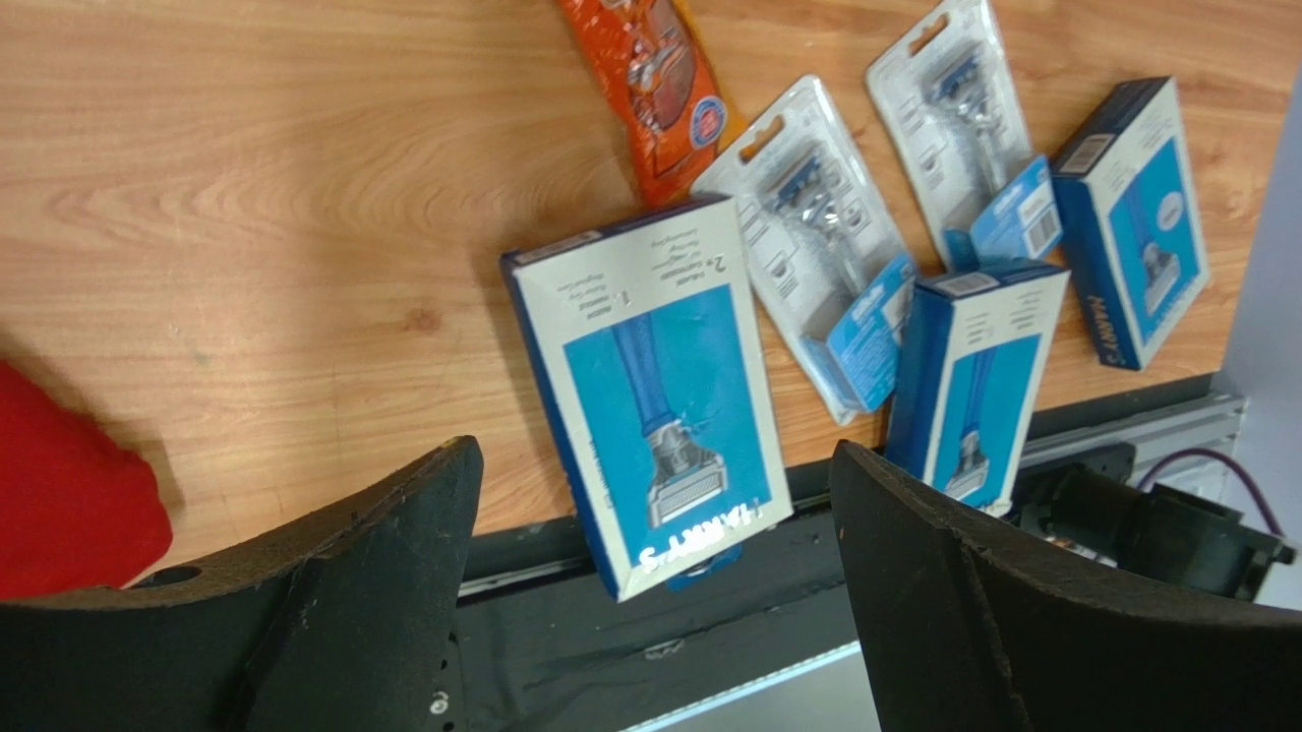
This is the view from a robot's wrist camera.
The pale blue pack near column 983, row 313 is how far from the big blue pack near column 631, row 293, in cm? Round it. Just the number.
22

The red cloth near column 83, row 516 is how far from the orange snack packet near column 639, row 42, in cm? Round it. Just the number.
29

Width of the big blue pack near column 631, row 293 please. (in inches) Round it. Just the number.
5

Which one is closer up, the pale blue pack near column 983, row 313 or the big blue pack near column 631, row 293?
big blue pack

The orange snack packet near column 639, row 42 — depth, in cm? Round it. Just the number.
28

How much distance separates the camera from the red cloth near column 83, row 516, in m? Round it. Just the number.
0.24

